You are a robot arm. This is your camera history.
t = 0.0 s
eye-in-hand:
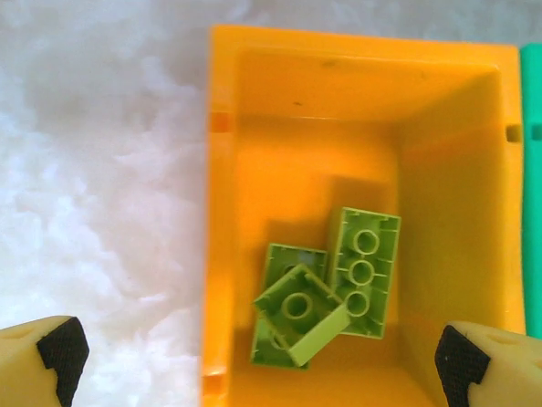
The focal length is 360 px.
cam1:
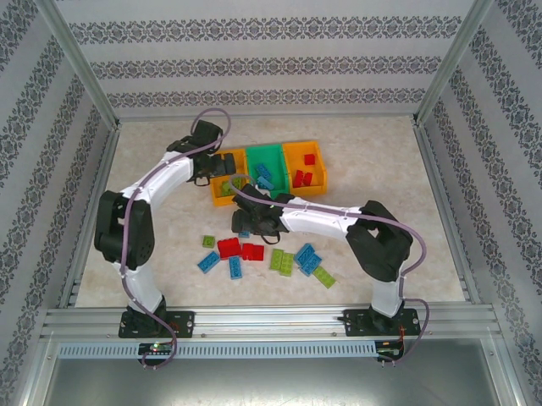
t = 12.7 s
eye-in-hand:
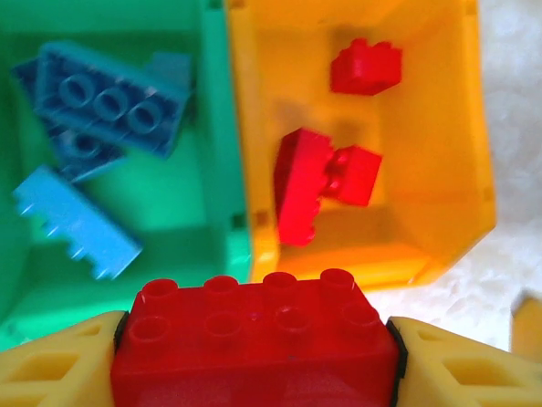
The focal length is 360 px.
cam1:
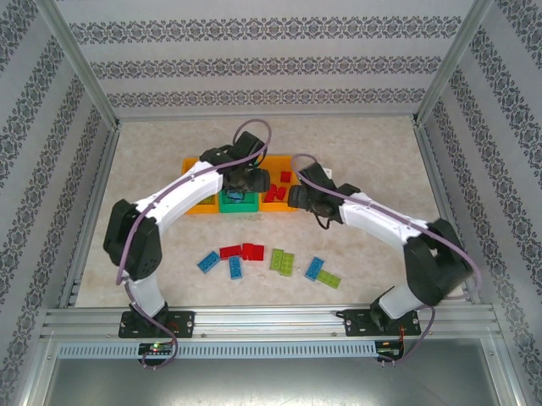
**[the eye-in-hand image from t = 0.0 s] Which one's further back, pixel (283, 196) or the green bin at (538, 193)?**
That's pixel (283, 196).

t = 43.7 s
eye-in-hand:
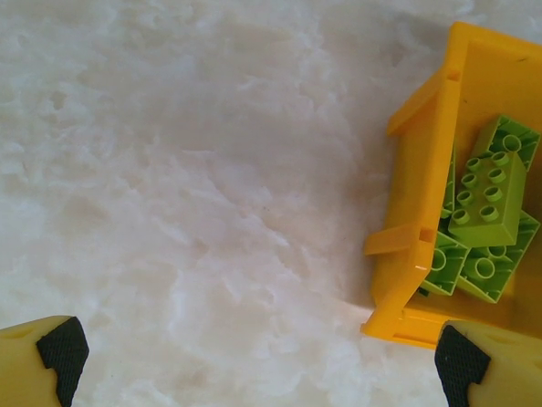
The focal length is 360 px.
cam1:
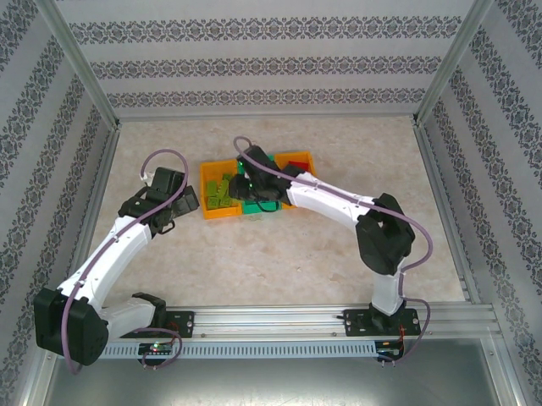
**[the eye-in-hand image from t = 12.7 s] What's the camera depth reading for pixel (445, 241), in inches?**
Looks like 7.8 inches.

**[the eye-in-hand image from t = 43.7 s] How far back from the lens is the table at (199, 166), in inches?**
I'd say 9.9 inches.

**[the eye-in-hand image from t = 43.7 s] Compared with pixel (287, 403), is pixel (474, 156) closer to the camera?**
no

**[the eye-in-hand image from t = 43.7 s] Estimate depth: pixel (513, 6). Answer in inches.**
I'd estimate 12.1 inches.

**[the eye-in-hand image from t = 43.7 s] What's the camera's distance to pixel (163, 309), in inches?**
That's 9.0 inches.

